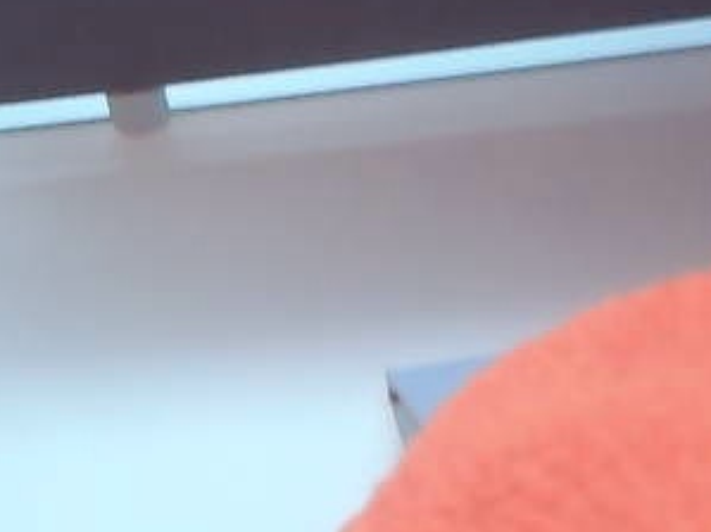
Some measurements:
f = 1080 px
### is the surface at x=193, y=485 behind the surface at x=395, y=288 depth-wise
No

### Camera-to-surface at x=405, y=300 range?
349 mm

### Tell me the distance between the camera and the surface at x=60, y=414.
323 mm

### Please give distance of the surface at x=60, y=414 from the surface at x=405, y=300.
113 mm

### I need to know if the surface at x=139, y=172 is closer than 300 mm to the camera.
No

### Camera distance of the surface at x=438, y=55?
433 mm

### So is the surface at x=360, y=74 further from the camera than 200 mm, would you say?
Yes

